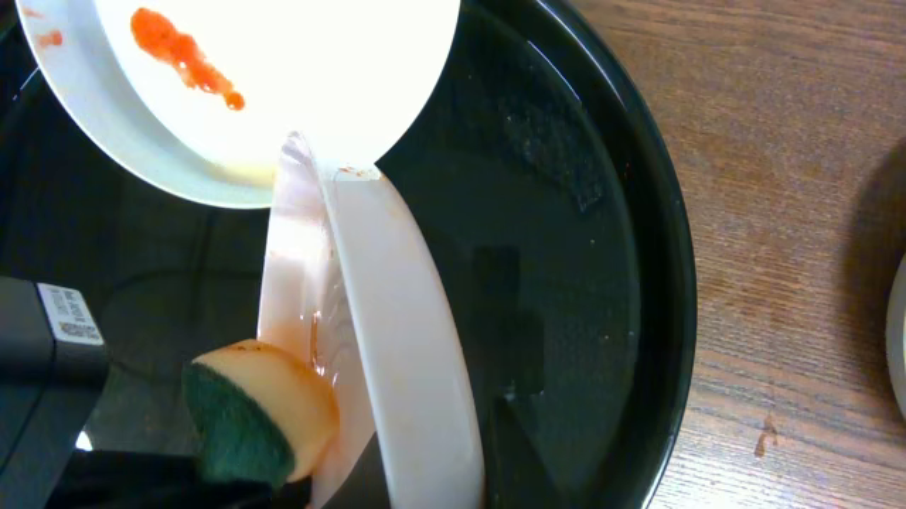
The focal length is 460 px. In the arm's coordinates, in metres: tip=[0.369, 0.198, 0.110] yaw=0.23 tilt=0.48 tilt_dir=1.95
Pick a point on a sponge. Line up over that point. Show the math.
Sponge: at (259, 398)
Going straight down, the gripper lands at: (447, 421)
Offset right in the picture: about -0.064 m
Offset up in the picture: about -0.009 m (measured parallel to the ground, though from here the point appears above the landing spot)
Picture right, in the arm's axes = (cos(yaw), sin(yaw)) = (cos(0.23), sin(0.23)) = (0.974, 0.228)
Picture up, in the arm's axes = (-sin(yaw), cos(yaw)) = (-0.228, 0.974)
Move = offset right * picture right + offset up * picture up = -0.064 * (0.974, 0.228) + (-0.009) * (-0.228, 0.974) = (-0.060, -0.023) m
New position = tip + move = (0.369, 0.198) + (-0.060, -0.023) = (0.309, 0.175) m
Length of the move = sqrt((-0.060)^2 + (-0.023)^2) = 0.064 m
Already lined up (within 0.02 m)? 0.064 >= 0.02, so no
